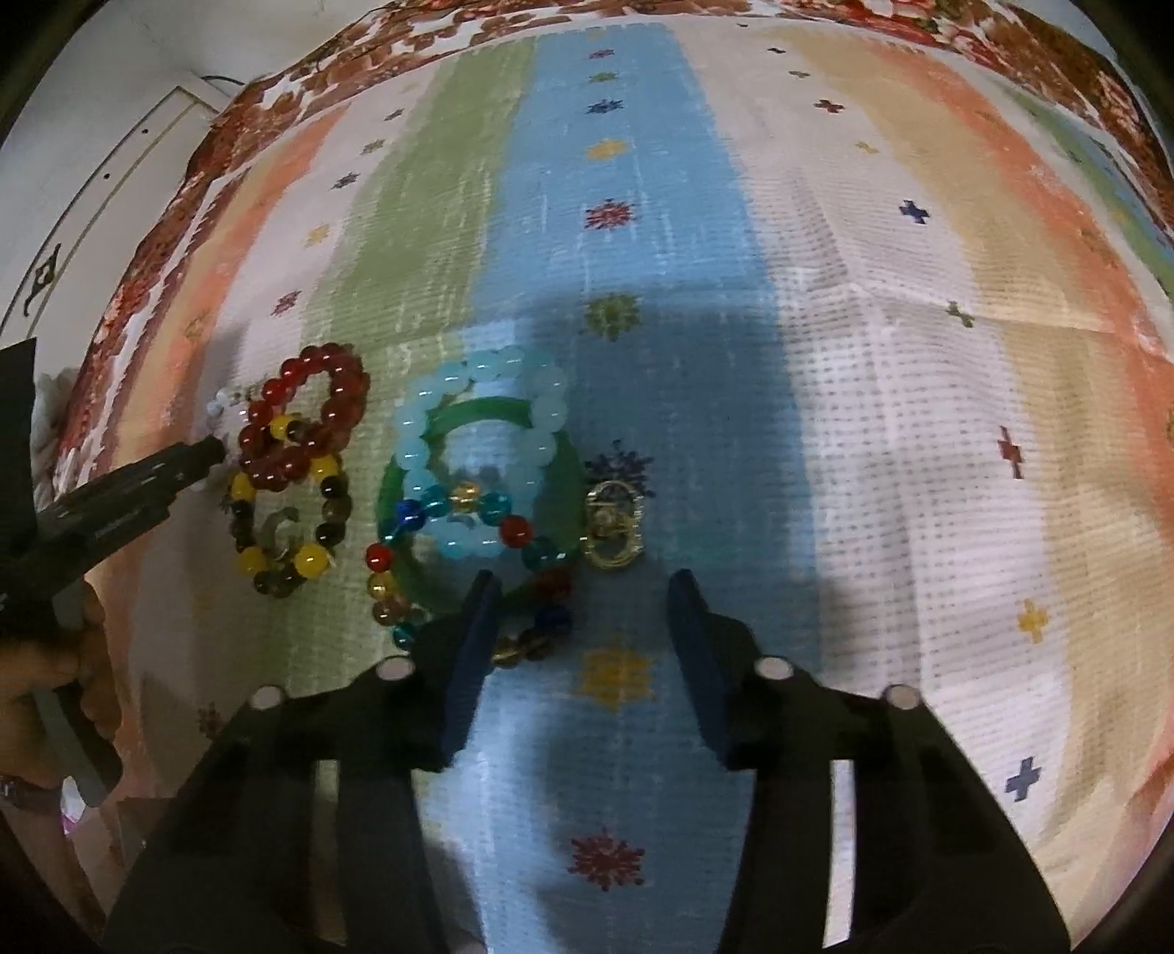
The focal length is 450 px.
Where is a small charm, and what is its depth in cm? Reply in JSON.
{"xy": [613, 501], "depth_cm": 13.3}
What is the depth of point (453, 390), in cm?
15.5
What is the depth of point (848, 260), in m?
0.14
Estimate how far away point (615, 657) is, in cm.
11.8
